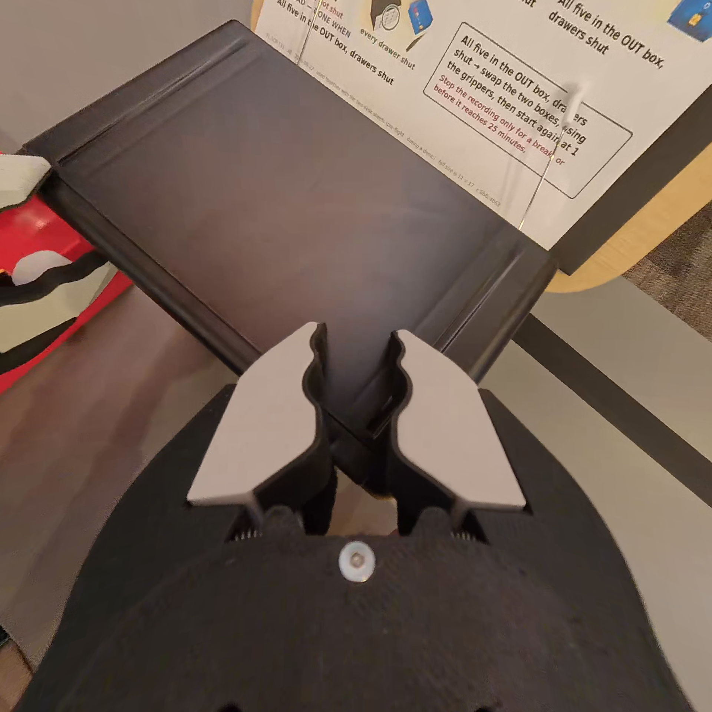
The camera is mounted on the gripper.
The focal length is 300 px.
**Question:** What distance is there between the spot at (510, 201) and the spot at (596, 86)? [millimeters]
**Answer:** 69 mm.

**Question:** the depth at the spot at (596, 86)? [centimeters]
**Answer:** 17.6 cm.

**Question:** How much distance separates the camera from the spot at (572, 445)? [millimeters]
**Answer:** 359 mm.

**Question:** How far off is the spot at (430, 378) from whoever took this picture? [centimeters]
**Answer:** 9.7 cm.

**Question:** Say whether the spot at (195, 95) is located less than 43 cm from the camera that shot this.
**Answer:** Yep.

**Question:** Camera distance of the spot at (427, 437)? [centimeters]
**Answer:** 7.6 cm.

